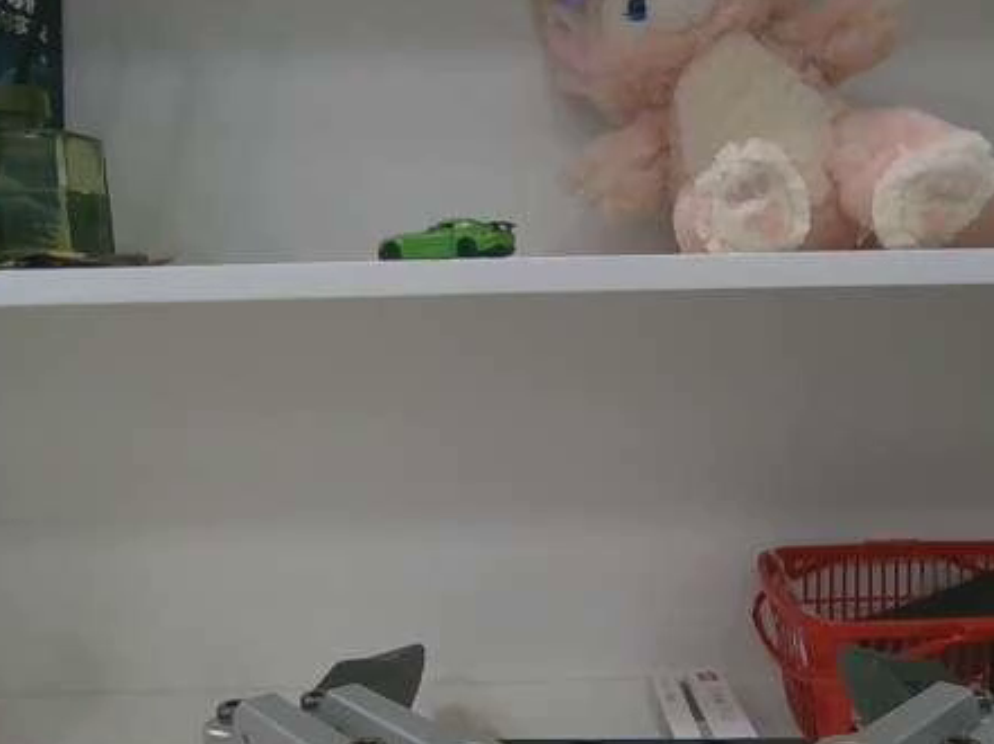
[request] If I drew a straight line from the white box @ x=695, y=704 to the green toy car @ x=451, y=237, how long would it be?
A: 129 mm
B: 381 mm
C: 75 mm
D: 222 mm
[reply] B: 381 mm
